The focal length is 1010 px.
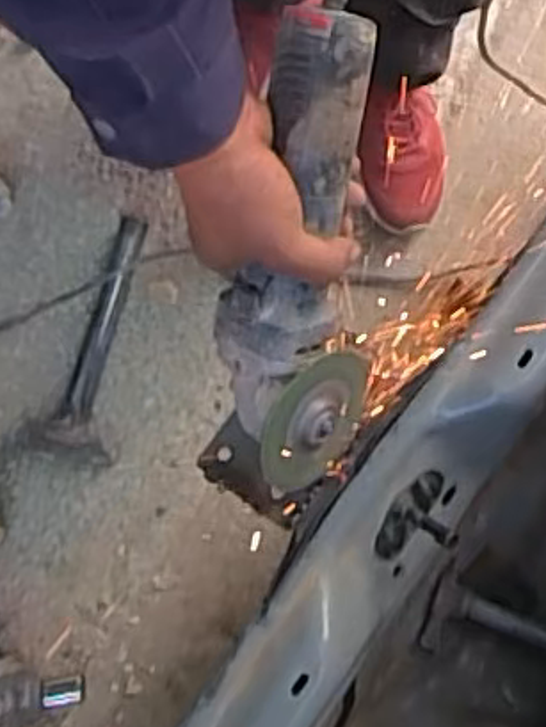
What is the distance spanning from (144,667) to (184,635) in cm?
5.3

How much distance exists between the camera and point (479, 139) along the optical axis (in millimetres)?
1227

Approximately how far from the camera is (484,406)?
66.9 centimetres

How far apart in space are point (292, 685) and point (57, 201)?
2.538ft

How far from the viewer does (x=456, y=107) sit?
123.3 cm

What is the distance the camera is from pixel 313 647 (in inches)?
25.29

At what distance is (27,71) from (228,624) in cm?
72.1

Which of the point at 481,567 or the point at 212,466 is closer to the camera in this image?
the point at 212,466

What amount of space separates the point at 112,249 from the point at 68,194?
0.313 feet

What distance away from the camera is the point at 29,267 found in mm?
1225

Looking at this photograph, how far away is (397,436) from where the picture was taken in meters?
0.662

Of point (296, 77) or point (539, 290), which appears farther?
point (539, 290)

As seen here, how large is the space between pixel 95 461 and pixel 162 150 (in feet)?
2.311

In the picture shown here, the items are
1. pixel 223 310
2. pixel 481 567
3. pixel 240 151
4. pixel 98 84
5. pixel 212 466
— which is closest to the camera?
pixel 98 84

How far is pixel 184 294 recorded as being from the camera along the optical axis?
119.9 cm

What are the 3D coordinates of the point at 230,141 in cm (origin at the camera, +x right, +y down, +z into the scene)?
(-2.3, -12.1, 54.2)

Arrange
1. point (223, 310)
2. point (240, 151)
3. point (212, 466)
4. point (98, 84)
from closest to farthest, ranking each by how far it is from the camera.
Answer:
point (98, 84)
point (240, 151)
point (223, 310)
point (212, 466)

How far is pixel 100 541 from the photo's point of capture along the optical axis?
3.814ft

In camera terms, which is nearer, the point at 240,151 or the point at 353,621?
the point at 240,151

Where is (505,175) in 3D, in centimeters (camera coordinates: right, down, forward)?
(28.8, -23.3, 121.8)

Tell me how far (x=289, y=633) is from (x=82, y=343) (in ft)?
2.084

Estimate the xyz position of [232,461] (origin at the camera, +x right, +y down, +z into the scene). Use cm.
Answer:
(-2.8, 6.7, 70.4)

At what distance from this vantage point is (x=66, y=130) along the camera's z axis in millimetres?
1257
